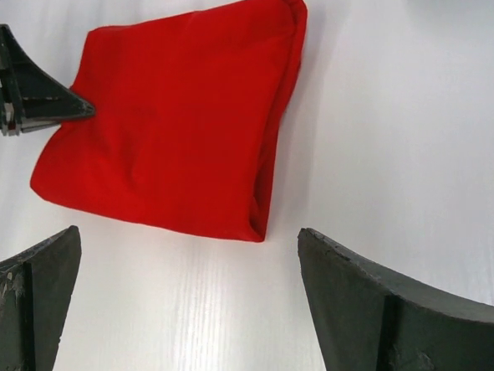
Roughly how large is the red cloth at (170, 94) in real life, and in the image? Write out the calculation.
True size ≈ 20.8 cm
Endpoints: (144, 224), (187, 13)
Size in the image = √((187 − 144)² + (224 − 13)²) = 215 px
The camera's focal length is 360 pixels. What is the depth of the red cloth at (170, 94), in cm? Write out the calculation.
Depth = focal length × true size / size in the image = 360 × 20.8 / 215 = 34.8 cm
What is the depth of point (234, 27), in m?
0.314
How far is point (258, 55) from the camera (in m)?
0.301
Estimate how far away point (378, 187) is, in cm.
24.6
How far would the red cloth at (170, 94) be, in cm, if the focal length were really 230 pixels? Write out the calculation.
Depth = focal length × true size / size in the image = 230 × 20.8 / 215 = 22.3 cm
